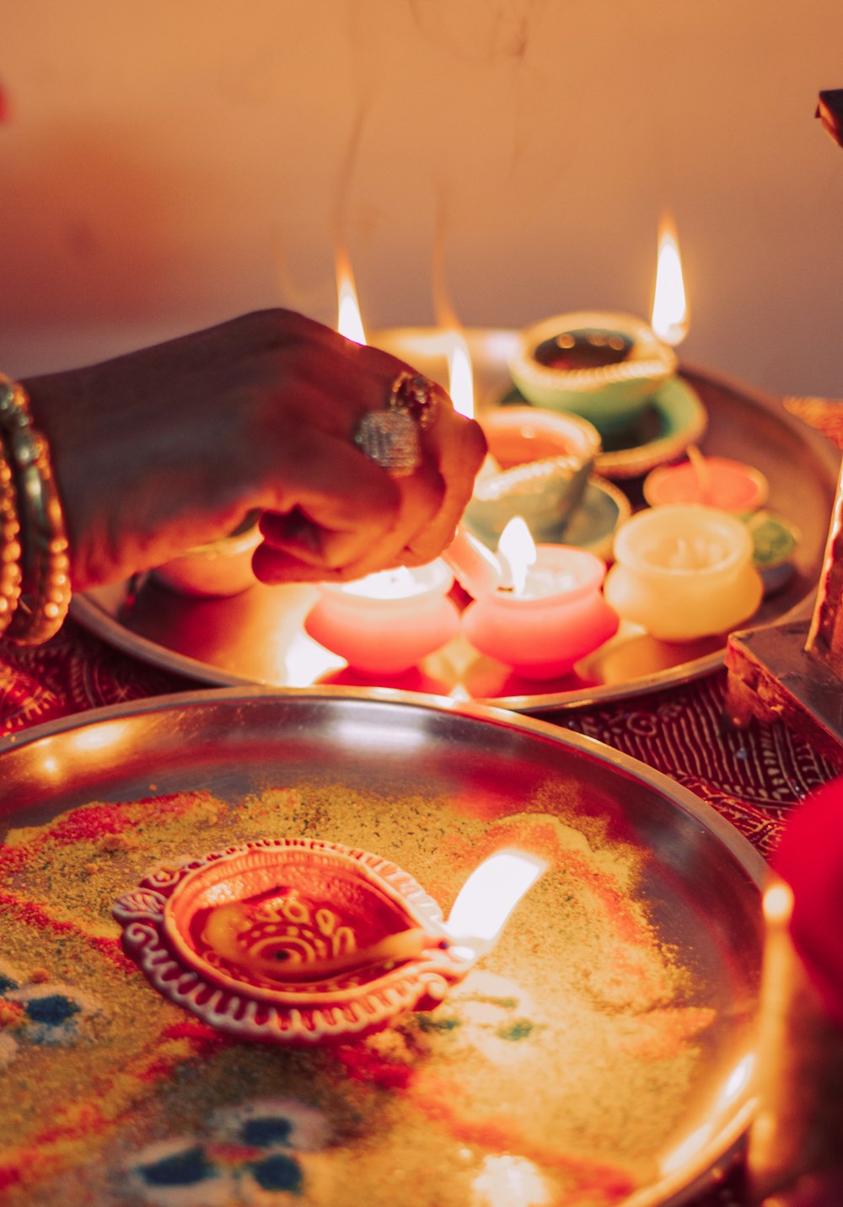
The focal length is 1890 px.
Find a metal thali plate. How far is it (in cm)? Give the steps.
Position in the image: (459, 669)
Edges: (85, 626), (834, 494)
Size in the image = sqrt((834 - 85)^2 + (626 - 494)^2) = 761 px
Physical size ≈ 27.4 cm
Distance = focal length * physical size / size in the image = 1890 * 27.4 / 761 = 68.0 cm
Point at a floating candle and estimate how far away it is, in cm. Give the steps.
Position in the image: (544, 612)
Edges: (480, 651), (605, 571)
Size in the image = sqrt((605 - 480)^2 + (651 - 571)^2) = 148 px
Physical size ≈ 5.0 cm
Distance = focal length * physical size / size in the image = 1890 * 5.0 / 148 = 63.9 cm
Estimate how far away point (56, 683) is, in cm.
66.0
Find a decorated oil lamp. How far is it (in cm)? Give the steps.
Position in the image: (309, 936)
Edges: (125, 946), (502, 925)
Size in the image = sqrt((502 - 125)^2 + (946 - 925)^2) = 378 px
Physical size ≈ 10.3 cm
Distance = focal length * physical size / size in the image = 1890 * 10.3 / 378 = 51.5 cm
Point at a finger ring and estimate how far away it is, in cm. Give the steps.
Position in the image: (399, 425)
Edges: (382, 466), (419, 373)
Size in the image = sqrt((419 - 382)^2 + (466 - 373)^2) = 100 px
Physical size ≈ 2.9 cm
Distance = focal length * physical size / size in the image = 1890 * 2.9 / 100 = 54.8 cm
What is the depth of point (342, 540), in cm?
56.0
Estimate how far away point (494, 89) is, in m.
0.992
